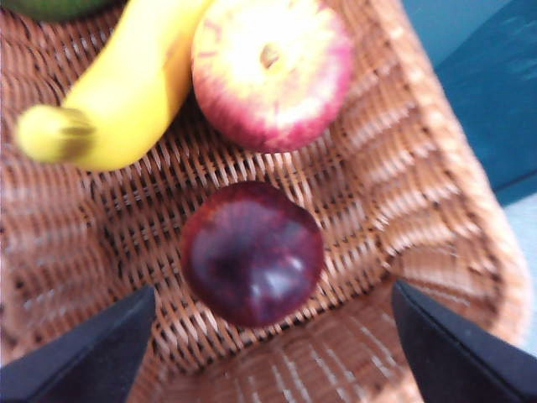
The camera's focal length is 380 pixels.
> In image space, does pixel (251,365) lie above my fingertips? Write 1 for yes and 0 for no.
0
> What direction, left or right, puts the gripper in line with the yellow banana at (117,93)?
left
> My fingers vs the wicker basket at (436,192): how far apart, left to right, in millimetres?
71 millimetres to the right
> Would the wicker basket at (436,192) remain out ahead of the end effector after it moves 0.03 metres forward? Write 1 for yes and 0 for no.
1
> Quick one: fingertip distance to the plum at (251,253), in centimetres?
roughly 2.0 centimetres
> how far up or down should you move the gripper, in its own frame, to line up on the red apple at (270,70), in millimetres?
67 millimetres up
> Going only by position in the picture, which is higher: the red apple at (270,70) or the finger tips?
the red apple at (270,70)
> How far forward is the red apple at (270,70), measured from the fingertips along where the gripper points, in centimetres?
roughly 5.2 centimetres
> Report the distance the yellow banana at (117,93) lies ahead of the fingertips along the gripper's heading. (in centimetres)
roughly 4.4 centimetres
